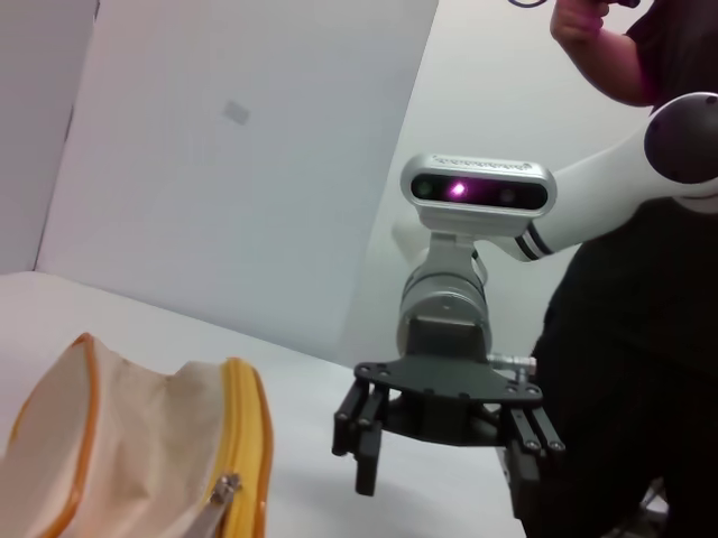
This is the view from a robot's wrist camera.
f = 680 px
So how far away from us is the person seen at (628, 337) in this picture? [mm] -> about 784 mm
Estimate the true distance between the person seen at (628, 337) and the spot at pixel (590, 441). [mm] -> about 137 mm
Can you tell me whether the spot at pixel (89, 154) or the spot at pixel (435, 504) is closer to the camera? -> the spot at pixel (435, 504)
Tell me the distance from the camera to the spot at pixel (560, 148). [mm] -> about 1686 mm
Of the spot at pixel (143, 24) and the spot at pixel (157, 471), which lies nearer to the camera? -> the spot at pixel (157, 471)
Tell me how far into the scene the spot at pixel (310, 405) sits, measured from the camera. [mm] -> about 676 mm
How far is the spot at pixel (89, 154) located from the spot at pixel (143, 24)? [mm] -> about 177 mm
